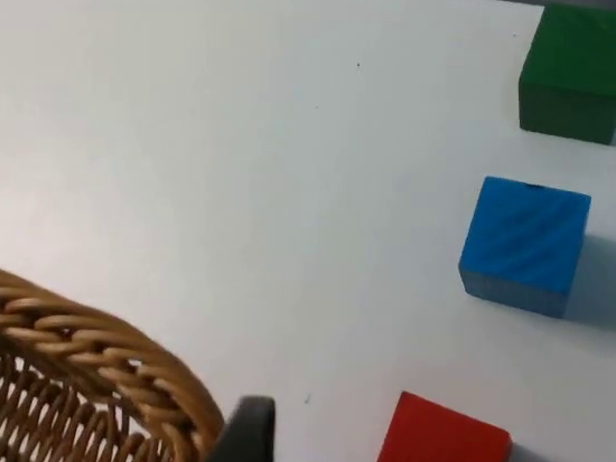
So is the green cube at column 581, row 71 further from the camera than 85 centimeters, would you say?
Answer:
Nope
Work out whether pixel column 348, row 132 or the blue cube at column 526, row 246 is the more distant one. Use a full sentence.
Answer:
Between the blue cube at column 526, row 246 and pixel column 348, row 132, the one that lies farther from the camera is pixel column 348, row 132.
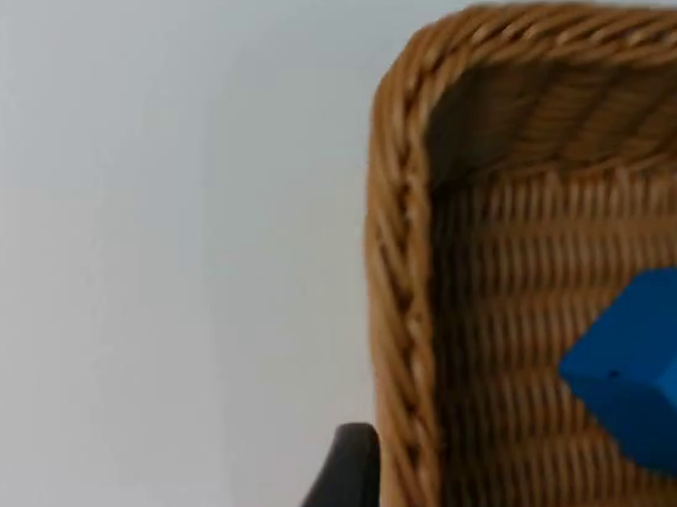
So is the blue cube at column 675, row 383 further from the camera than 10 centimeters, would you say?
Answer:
Yep
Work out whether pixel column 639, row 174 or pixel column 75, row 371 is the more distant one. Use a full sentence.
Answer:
Between pixel column 75, row 371 and pixel column 639, row 174, the one that lies farther from the camera is pixel column 639, row 174.
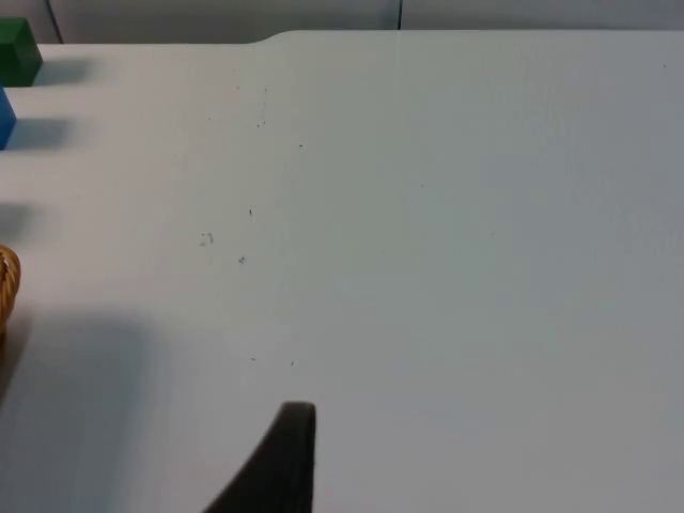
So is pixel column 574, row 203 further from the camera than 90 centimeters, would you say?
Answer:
Nope
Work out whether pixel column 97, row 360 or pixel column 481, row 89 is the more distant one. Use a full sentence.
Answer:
Between pixel column 481, row 89 and pixel column 97, row 360, the one that lies farther from the camera is pixel column 481, row 89.
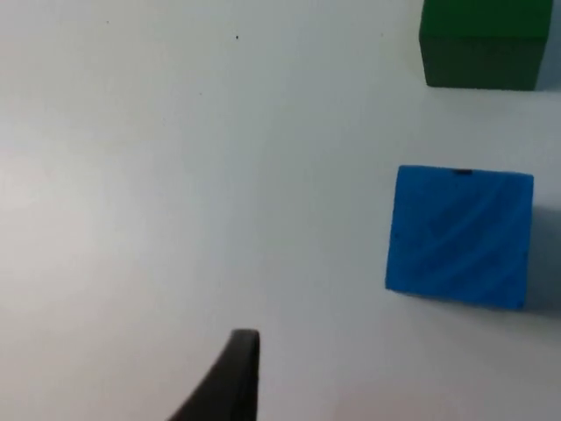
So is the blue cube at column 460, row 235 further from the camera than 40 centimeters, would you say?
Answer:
Nope
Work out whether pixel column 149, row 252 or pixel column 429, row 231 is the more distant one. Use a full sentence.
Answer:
Between pixel column 429, row 231 and pixel column 149, row 252, the one that lies farther from the camera is pixel column 149, row 252.
